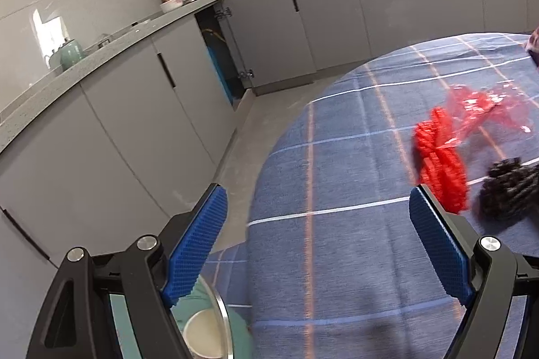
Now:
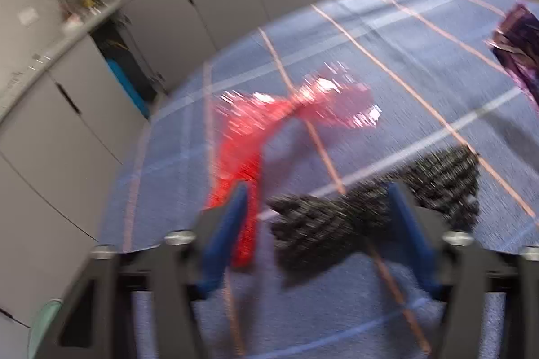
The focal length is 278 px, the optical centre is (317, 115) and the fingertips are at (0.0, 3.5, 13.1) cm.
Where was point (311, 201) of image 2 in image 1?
[519, 166]
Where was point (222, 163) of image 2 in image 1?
[446, 135]
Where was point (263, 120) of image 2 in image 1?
[481, 108]
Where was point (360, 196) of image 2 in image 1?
out of view
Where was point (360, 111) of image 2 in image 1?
[524, 120]
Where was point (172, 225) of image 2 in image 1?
[368, 188]
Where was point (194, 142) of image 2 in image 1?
[374, 125]
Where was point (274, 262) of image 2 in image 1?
[474, 214]
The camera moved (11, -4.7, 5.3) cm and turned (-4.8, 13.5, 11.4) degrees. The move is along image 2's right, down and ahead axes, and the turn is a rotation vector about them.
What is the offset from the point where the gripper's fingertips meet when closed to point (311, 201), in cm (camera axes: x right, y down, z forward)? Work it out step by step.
In image 1: (519, 166)
Lens distortion: too large to triangulate
Depth ≈ 13.7 cm
Right of the camera ≈ -0.3 cm
Down from the camera ≈ 4.4 cm
Offset = (right, down, depth) - fingertips = (-0.3, 4.4, 13.7) - (0.0, 3.5, 13.1) = (-0.3, 0.9, 0.6) cm
Would the fingertips close on that exact spot? maybe
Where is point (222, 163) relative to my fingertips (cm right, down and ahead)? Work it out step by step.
In image 1: (446, 135)
Lens distortion: too large to triangulate
Depth ≈ 18.4 cm
Right of the camera ≈ -6.6 cm
Down from the camera ≈ 3.3 cm
Offset = (right, down, depth) - fingertips = (-6.6, 3.3, 18.4) - (0.0, 3.5, 13.1) = (-6.6, -0.2, 5.3) cm
Would the fingertips close on that exact spot? no
